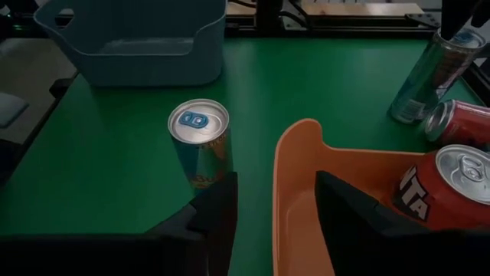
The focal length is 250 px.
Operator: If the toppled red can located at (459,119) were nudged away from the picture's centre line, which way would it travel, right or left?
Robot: right
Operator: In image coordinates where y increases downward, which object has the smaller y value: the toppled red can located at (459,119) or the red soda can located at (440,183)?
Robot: the toppled red can
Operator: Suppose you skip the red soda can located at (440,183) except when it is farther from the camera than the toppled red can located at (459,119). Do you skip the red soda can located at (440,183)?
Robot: yes
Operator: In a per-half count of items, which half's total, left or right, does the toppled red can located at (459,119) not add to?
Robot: left
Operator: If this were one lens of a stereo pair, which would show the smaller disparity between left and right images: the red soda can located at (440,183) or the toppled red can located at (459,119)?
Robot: the toppled red can
